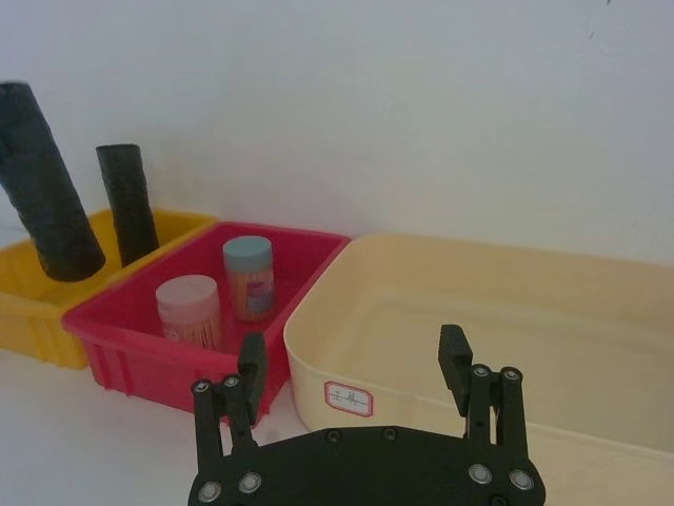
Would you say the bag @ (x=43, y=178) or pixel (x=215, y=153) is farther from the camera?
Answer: Looks like pixel (x=215, y=153).
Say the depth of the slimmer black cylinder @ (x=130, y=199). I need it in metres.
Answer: Approximately 0.465m.
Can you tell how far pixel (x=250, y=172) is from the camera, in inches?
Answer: 19.7in.
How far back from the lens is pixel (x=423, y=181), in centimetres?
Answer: 43.9cm.
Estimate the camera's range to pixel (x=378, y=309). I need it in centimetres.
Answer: Roughly 46.0cm from the viewpoint.
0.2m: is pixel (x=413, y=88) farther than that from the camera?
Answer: Yes.
